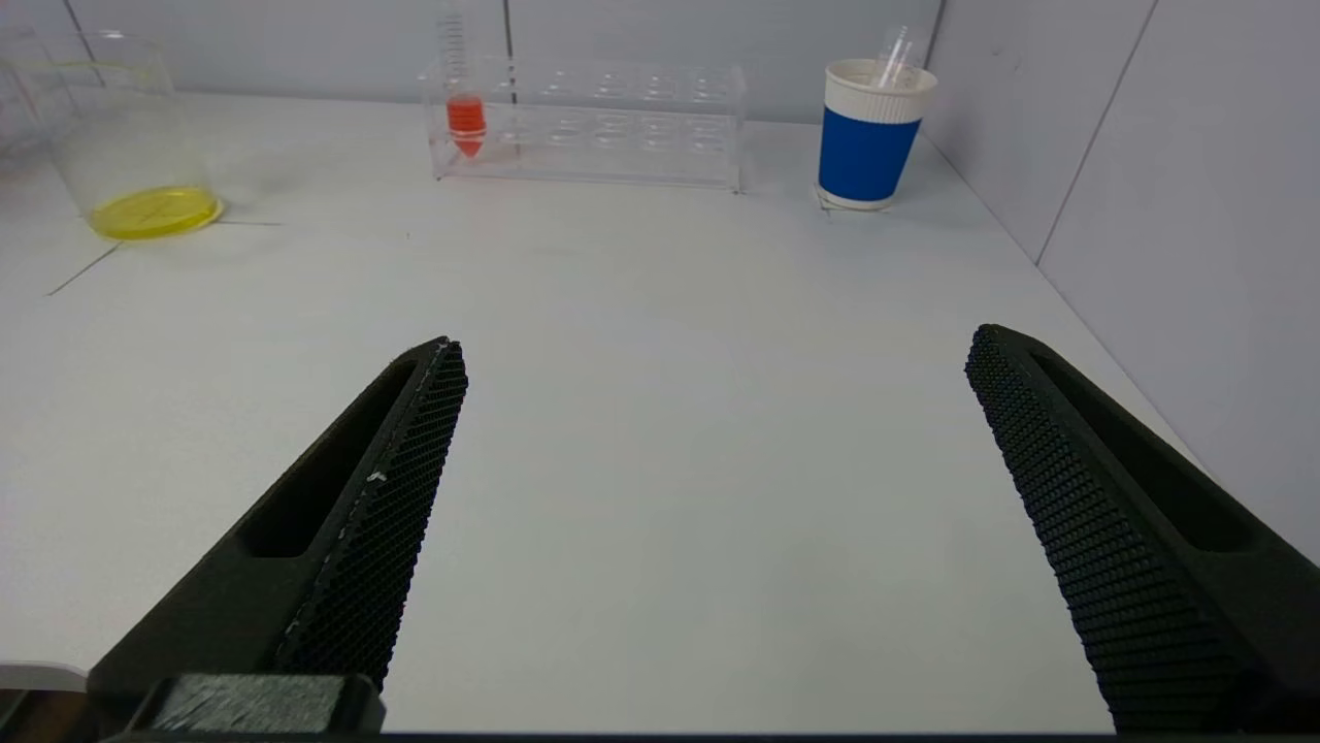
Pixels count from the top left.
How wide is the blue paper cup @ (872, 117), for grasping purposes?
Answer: about 6.3 centimeters
